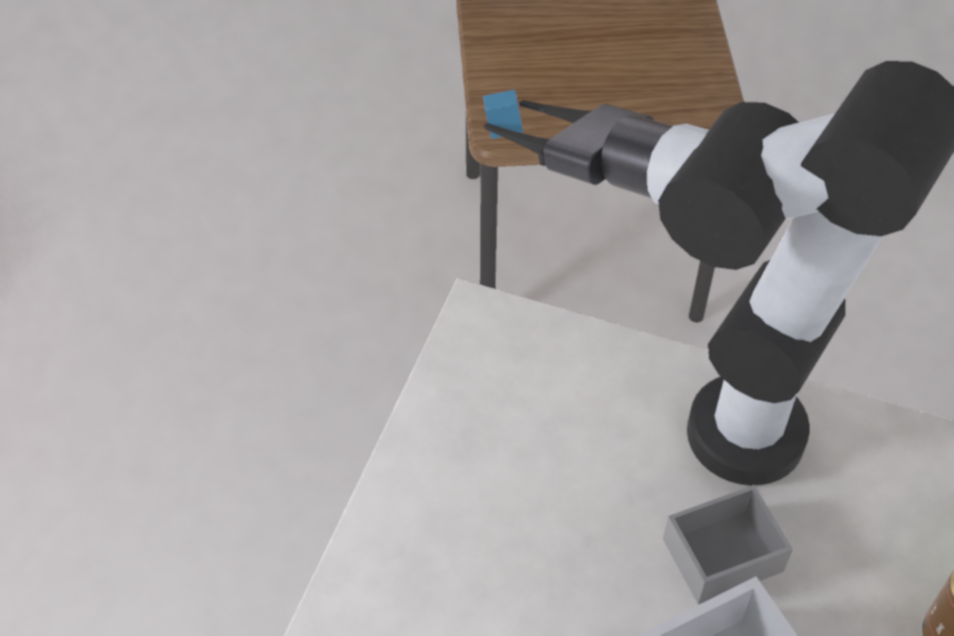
Distance, the tray at [726, 543] to the block at [503, 111]? Measure in feet.
About 1.6 feet, straight-line.
Distance, pixel [29, 5] to pixel [820, 375]? Measure in feet.
About 6.1 feet, straight-line.
Distance, pixel [683, 529] to pixel [738, 496]? Measure in feet.
About 0.2 feet, straight-line.
Distance, pixel [731, 427] to pixel [672, 245]? Measure in feet.
About 3.8 feet, straight-line.
For this image, determine the depth of the block at [503, 111]. Measure in feet.
I'd say 4.3 feet.
Can you tell how far the tray at [726, 543] is from the camera? Measure in feet.
It's 4.6 feet away.
quick check: pixel [738, 496] or pixel [29, 5] closer to cam?
Pixel [738, 496] is nearer the lens.
Range to pixel [683, 529]? Measure in feet.
About 4.6 feet.
